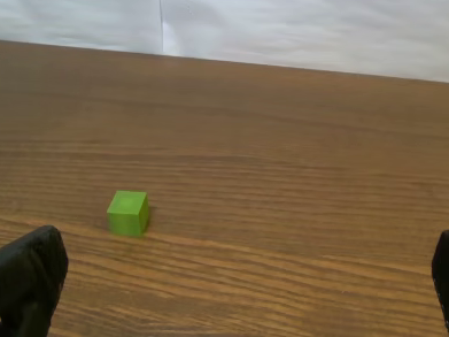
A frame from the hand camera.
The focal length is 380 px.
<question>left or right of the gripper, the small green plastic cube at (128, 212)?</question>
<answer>Left.</answer>
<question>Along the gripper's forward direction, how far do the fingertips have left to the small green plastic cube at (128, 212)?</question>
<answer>0.146 m.</answer>
